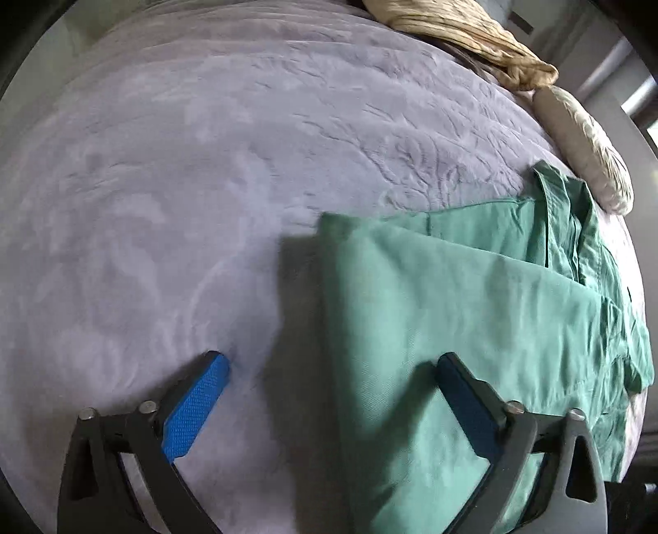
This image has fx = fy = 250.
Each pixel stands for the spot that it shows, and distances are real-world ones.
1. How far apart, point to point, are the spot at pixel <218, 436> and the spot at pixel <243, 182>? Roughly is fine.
About 4 inches
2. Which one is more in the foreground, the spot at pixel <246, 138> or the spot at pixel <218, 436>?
The spot at pixel <218, 436>
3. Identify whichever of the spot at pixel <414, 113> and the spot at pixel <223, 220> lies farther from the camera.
The spot at pixel <414, 113>
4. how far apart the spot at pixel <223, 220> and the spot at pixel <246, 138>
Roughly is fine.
About 2 inches
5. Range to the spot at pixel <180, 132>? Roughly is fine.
About 4 inches
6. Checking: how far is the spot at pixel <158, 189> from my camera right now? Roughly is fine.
About 4 inches
